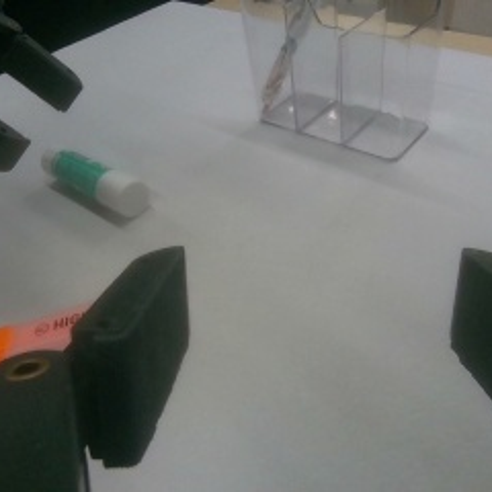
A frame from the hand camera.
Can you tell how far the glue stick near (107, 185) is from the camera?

11.4 in

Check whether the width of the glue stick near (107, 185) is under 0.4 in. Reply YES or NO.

NO

